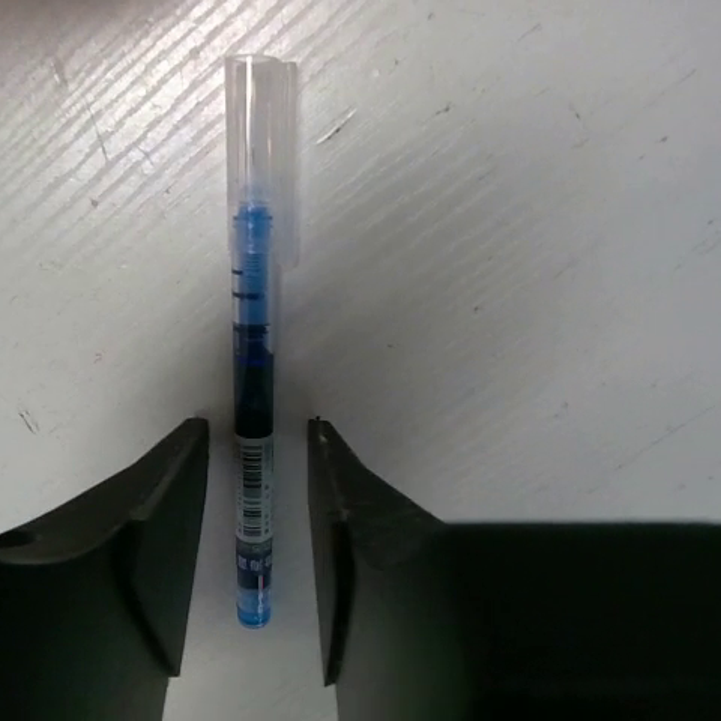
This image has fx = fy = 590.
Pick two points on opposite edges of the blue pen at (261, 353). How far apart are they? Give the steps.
True span ≈ 14.3 cm
Edge pixels: (261, 56), (261, 625)
Apparent span = 625 - 56 = 569 px
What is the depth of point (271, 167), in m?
0.13
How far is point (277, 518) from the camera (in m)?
0.16
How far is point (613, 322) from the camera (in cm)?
14.4
